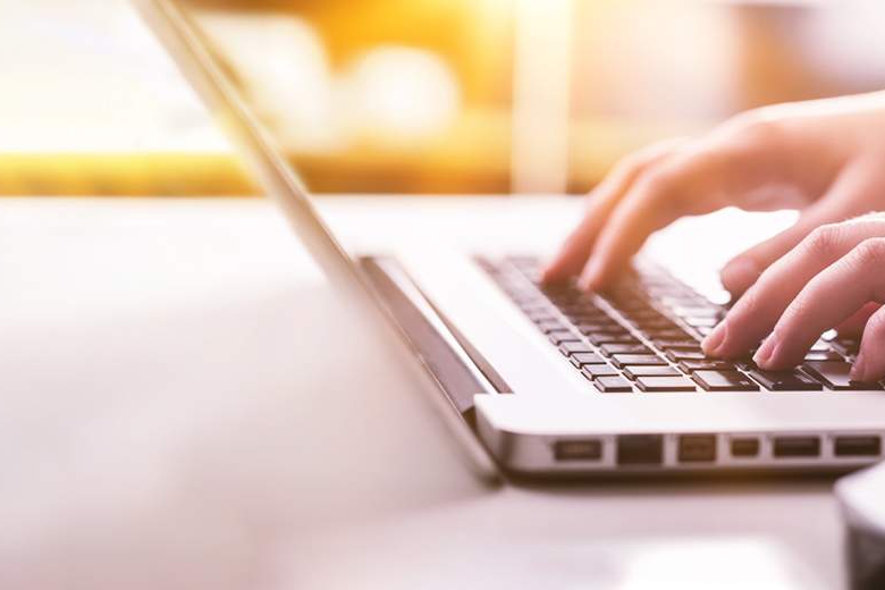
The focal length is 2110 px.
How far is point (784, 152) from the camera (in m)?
0.929
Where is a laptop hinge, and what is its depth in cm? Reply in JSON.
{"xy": [431, 336], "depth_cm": 69.4}
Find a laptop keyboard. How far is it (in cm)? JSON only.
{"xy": [669, 339], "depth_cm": 69.5}
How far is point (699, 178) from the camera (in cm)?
89.4
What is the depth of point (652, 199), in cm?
86.5
